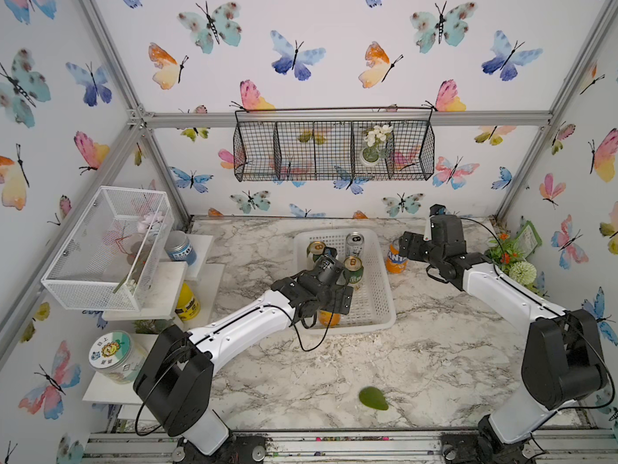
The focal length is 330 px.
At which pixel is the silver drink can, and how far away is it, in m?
(354, 241), 0.975 m
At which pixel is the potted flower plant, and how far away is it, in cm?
(501, 251), 92.6 cm
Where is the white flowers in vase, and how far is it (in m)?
(376, 138), 0.905 m
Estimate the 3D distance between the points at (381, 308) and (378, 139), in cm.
47.0
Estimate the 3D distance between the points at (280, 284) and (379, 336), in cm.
44.1
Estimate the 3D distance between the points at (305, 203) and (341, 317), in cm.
44.9
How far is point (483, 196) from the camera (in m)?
1.186
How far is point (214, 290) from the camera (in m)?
1.022
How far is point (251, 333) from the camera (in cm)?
51.2
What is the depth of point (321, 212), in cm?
124.2
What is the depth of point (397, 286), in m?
1.047
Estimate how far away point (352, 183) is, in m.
1.154
